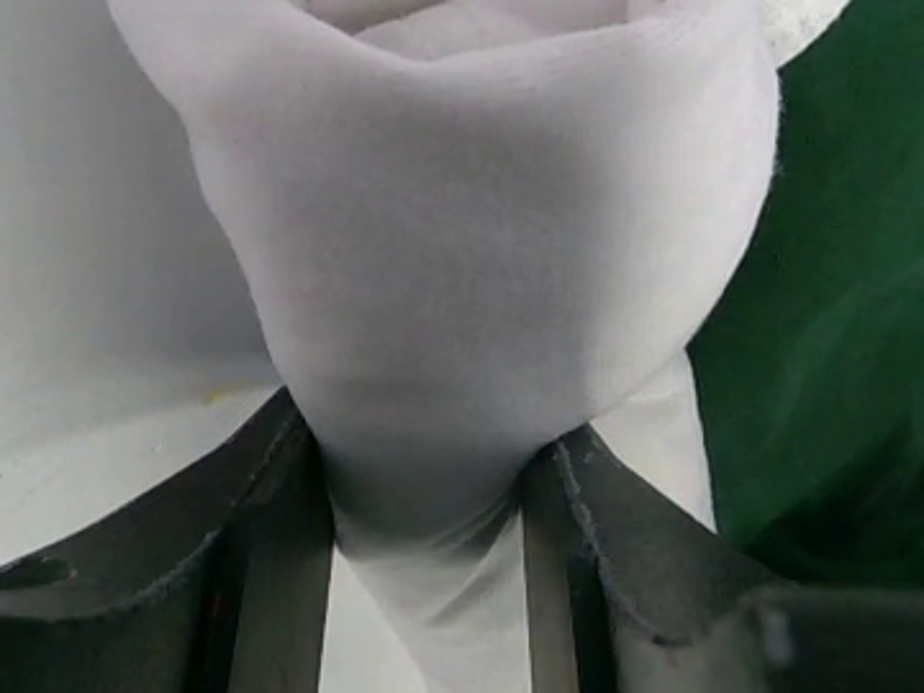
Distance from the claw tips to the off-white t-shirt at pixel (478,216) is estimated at 5 cm.
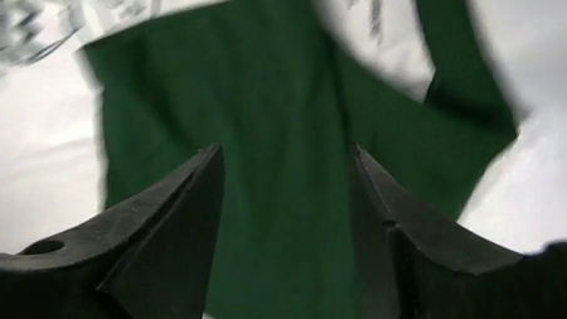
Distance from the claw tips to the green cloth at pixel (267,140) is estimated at 13 cm.
